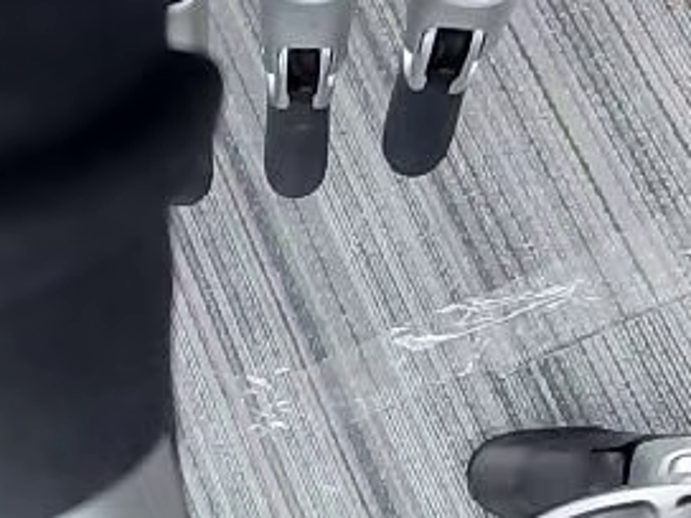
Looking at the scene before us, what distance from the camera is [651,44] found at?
626mm

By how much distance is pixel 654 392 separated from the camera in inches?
22.91

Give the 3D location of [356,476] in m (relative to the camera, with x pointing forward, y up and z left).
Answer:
(0.600, -0.171, -0.009)

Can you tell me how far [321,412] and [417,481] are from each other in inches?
3.55

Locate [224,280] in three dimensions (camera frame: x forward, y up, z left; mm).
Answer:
(646, -18, 102)

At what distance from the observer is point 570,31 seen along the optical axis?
2.088 ft

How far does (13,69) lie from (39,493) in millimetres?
30

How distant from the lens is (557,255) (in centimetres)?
60.8

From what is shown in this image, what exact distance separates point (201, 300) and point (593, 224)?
30.6cm

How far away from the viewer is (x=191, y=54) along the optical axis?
0.205 ft

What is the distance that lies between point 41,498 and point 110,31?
34 millimetres

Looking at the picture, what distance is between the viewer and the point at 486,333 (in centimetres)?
60.5

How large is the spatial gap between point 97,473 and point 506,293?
0.569 m

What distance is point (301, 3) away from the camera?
0.142 m

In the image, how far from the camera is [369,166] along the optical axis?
64.3cm

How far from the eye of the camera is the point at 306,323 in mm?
627

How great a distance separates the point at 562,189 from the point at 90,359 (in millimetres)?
592

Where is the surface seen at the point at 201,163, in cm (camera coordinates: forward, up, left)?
(6.5, 0.8, 1.2)
